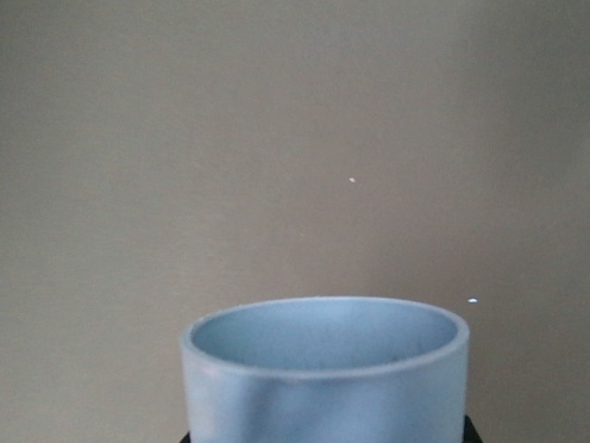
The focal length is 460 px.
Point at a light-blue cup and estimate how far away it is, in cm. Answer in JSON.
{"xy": [325, 401], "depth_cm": 9.5}
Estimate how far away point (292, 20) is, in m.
0.33
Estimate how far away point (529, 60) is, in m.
0.34
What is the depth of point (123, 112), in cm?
35.6
